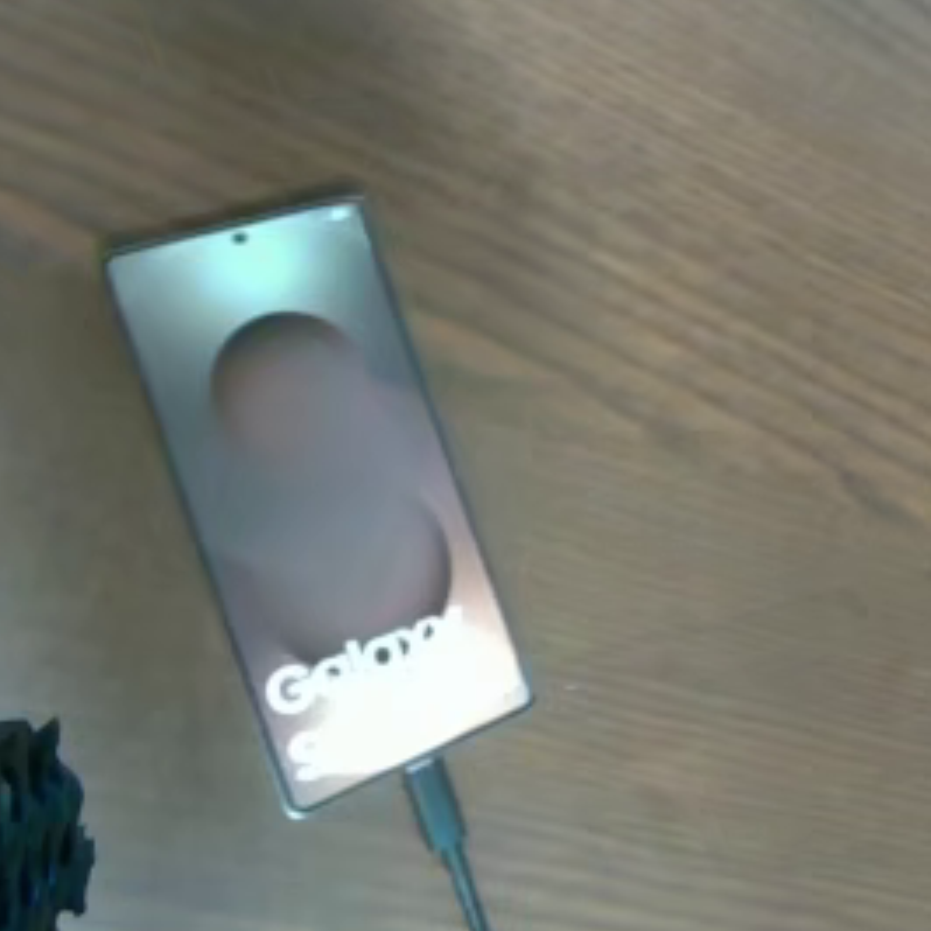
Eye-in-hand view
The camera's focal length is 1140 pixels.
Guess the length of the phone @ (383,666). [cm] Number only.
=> 16.0
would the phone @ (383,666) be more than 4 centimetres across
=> Yes
